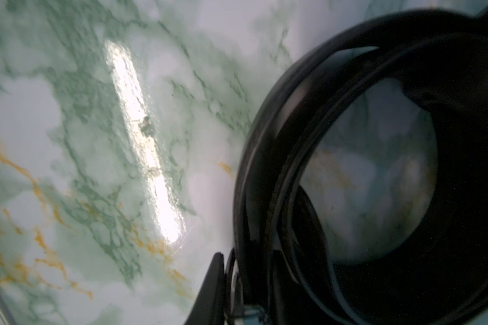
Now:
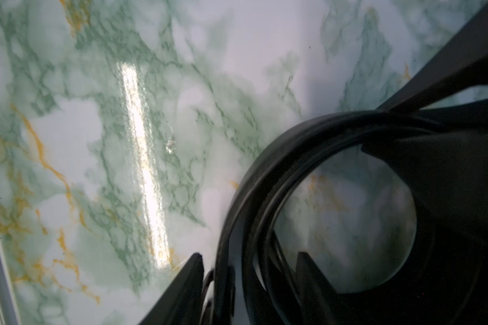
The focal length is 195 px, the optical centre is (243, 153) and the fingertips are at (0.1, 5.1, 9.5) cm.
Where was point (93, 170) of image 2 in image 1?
[60, 161]
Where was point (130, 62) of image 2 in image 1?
[80, 24]
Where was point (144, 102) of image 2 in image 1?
[106, 76]
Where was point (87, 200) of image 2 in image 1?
[59, 195]
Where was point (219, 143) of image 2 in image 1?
[202, 120]
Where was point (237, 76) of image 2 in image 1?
[218, 34]
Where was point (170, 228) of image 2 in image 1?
[157, 219]
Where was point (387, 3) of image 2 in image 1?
out of view
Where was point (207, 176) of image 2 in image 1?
[192, 160]
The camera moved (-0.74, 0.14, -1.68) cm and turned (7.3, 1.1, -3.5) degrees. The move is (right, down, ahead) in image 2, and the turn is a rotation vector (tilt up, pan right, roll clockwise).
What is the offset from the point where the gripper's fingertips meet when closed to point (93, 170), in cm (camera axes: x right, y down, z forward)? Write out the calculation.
In image 1: (60, 161)
Lens distortion: small
With the camera's turn undone = (60, 161) rotated by (-7.3, -1.1, 3.5) degrees = (50, 175)
Parallax in x = 50 - 93 = -43 px
Pixels from centre = 50 - 243 = -193 px
Depth = (focal length * move right - pixels from centre * move ahead) / parallax = (195 * (-0.74) - (-193) * (-1.68)) / (-43) = (-144.3 - 324.24) / (-43) = -468.54 / (-43) = 10.9 cm
Right of the camera = (x - centre x) * depth / focal length = (93 - 243) * 10.9 / 195 = -8.4 cm
Down from the camera = (y - centre y) * depth / focal length = (170 - 153) * 10.9 / 195 = 1.0 cm
Offset = (right, down, depth) - fingertips = (-8.4, 1.0, 10.9) - (0.1, 5.1, 9.5) = (-8.5, -4.1, 1.4) cm
Would closing now pinch that exact spot? no
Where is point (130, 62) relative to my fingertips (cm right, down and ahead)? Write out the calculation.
In image 1: (80, 24)
Lens distortion: small
With the camera's turn undone = (80, 24) rotated by (-7.3, -1.1, 3.5) degrees = (93, 47)
Parallax in x = 93 - 130 = -37 px
Pixels from centre = 93 - 243 = -150 px
Depth = (focal length * move right - pixels from centre * move ahead) / parallax = (195 * (-0.74) - (-150) * (-1.68)) / (-37) = (-144.3 - 252) / (-37) = -396.3 / (-37) = 10.7 cm
Right of the camera ≈ -6.3 cm
Down from the camera ≈ -4.7 cm
Offset = (right, down, depth) - fingertips = (-6.3, -4.7, 10.7) - (0.1, 5.1, 9.5) = (-6.4, -9.8, 1.2) cm
Would closing now pinch that exact spot? no
